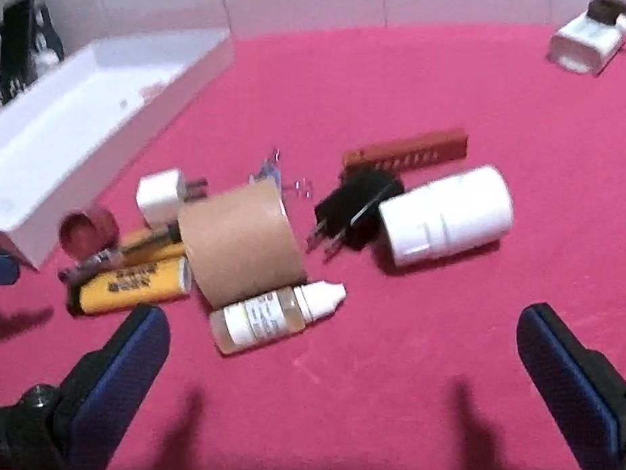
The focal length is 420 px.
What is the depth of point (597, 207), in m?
0.215
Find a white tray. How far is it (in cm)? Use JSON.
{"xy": [40, 161], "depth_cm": 35.1}
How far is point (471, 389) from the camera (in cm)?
15.4
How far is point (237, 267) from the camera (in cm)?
17.9
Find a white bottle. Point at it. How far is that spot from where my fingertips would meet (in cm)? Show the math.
Where the fingertips would meet: pixel (345, 298), depth ≈ 12.9 cm
White bottle: pixel (269, 317), depth ≈ 17.5 cm
Forward = object depth − fingertip depth = 17.5 − 12.9 = 4.6 cm
Right of the fingertips ≈ -3.3 cm
Down from the fingertips ≈ 2.2 cm
Straight-line distance = √(forward² + right² + down²) = √(4.6² + (-3.3)² + 2.2²) = 6.1 cm
